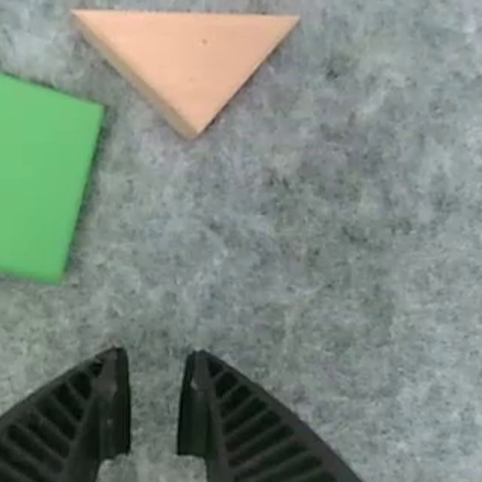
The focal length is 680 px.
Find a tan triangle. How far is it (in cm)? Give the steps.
Position in the image: (189, 62)
Endpoints: (182, 133), (185, 14)
Size in pixels = √((185 − 182)² + (133 − 14)²) = 119 px
Actual size ≈ 2.3 cm
Depth = focal length × actual size ÷ size in pixels = 680 × 2.3 ÷ 119 = 13.1 cm
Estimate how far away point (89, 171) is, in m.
0.133
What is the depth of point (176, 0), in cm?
14.0
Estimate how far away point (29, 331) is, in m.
0.129
